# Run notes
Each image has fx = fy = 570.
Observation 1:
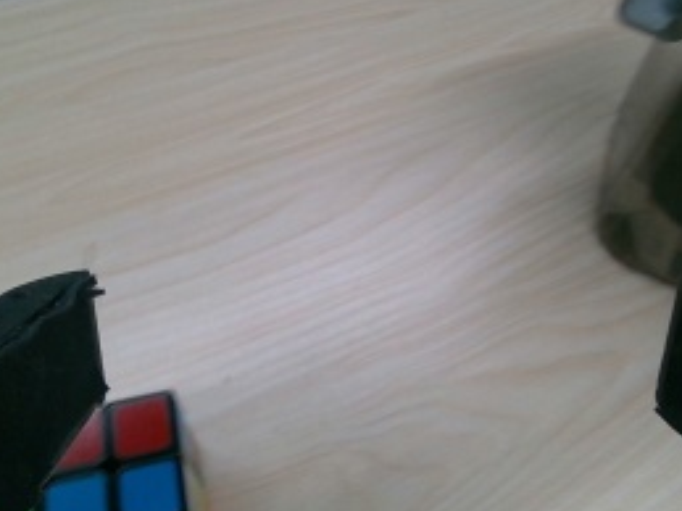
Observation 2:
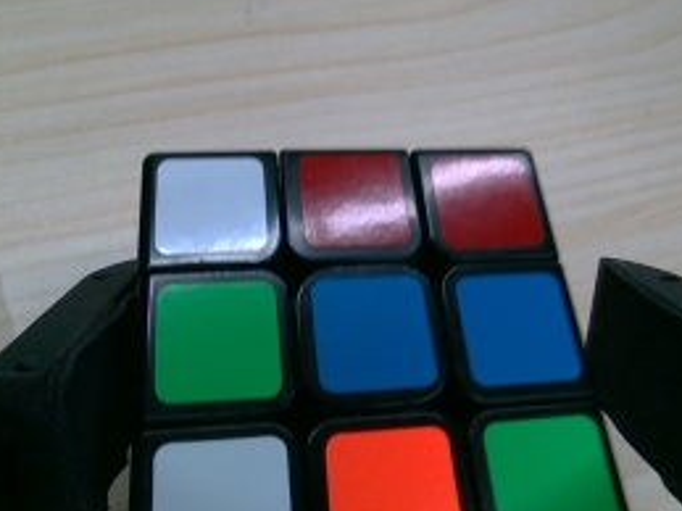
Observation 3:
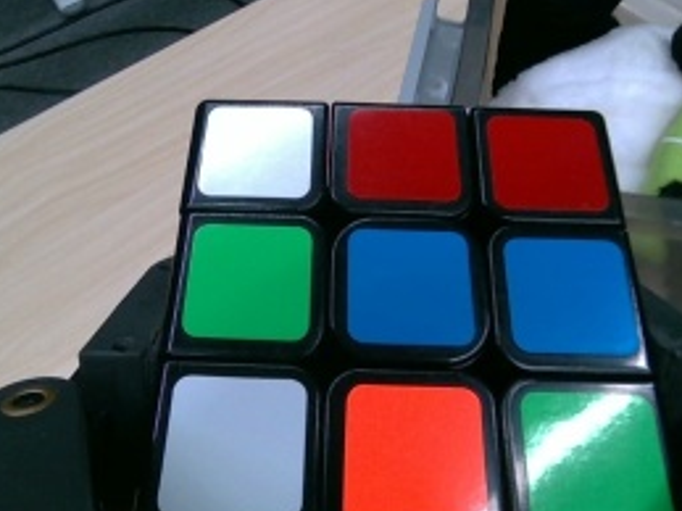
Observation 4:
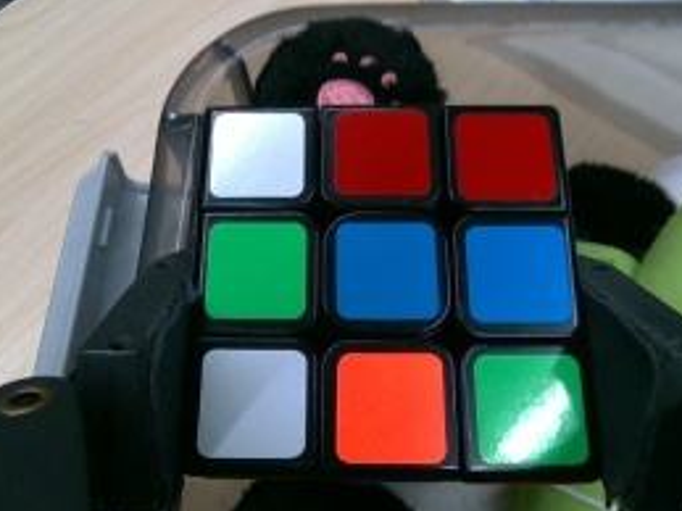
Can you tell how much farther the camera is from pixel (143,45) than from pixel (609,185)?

172mm.

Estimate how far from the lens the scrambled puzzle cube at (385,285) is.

88mm.

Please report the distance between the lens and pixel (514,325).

86mm.

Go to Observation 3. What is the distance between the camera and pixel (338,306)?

75mm.

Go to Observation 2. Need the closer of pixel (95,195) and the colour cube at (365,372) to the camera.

The colour cube at (365,372).

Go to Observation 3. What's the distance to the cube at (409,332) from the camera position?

73mm.

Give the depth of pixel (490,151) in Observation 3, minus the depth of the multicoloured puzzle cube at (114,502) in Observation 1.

-62mm.

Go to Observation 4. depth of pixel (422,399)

82mm.

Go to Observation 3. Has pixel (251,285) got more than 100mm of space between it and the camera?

No.

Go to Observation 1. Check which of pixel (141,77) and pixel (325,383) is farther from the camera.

Pixel (141,77).

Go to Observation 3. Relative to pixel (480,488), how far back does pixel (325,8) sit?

400mm.

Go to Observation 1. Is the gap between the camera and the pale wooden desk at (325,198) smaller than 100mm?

No.

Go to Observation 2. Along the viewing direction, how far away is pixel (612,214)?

153mm.

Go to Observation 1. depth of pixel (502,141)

314mm.

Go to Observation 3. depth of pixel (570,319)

75mm.

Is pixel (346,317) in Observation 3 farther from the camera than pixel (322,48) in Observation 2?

No.

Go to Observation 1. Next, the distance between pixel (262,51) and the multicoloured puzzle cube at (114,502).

273mm.

